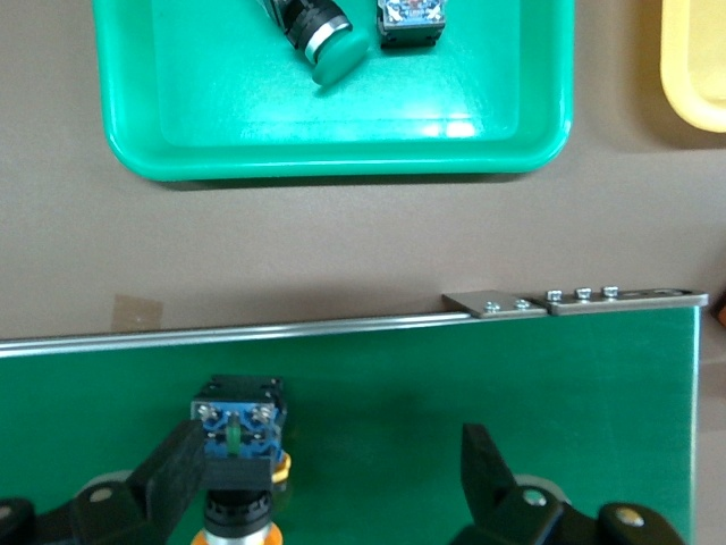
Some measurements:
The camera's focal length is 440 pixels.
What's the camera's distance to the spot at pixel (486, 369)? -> 0.206 m.
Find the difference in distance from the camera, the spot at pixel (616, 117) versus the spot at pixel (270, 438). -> 0.096 m.
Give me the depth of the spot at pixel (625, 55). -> 0.260 m.
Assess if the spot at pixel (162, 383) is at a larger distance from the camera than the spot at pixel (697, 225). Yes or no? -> No.
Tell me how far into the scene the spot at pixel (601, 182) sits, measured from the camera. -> 0.269 m.
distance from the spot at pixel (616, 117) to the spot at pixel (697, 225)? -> 0.086 m.
